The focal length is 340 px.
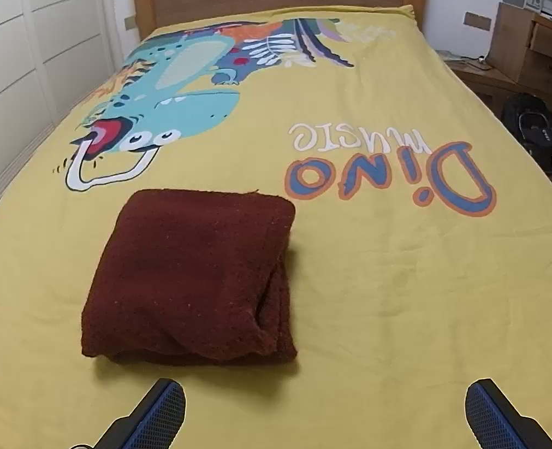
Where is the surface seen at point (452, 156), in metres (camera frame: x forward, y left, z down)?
(0.581, -0.334, -0.144)

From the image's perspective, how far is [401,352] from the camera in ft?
1.046

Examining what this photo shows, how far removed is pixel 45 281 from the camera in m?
0.453

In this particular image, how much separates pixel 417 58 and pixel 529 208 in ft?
2.940

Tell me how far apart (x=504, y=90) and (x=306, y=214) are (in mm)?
1550

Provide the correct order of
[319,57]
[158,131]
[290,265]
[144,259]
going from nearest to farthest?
1. [144,259]
2. [290,265]
3. [158,131]
4. [319,57]

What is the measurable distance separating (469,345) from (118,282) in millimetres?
398

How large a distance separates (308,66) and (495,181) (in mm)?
721

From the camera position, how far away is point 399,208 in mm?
470

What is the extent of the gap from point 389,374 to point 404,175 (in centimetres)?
34.2

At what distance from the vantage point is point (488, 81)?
1337 mm

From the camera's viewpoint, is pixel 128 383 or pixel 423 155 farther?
pixel 423 155

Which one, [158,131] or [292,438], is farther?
[158,131]

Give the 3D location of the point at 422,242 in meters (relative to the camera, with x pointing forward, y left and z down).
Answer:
(0.419, -0.195, 0.021)

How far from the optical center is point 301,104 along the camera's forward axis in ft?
2.557

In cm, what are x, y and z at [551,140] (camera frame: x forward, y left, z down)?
(125.1, -135.5, -50.7)

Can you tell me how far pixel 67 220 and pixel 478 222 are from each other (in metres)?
0.707

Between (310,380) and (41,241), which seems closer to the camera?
(310,380)

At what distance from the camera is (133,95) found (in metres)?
0.981

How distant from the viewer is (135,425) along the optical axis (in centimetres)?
7.5

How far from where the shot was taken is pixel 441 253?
0.403 metres

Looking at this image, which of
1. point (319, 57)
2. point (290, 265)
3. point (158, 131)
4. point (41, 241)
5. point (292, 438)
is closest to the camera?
point (292, 438)

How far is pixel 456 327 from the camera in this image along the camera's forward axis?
326 mm
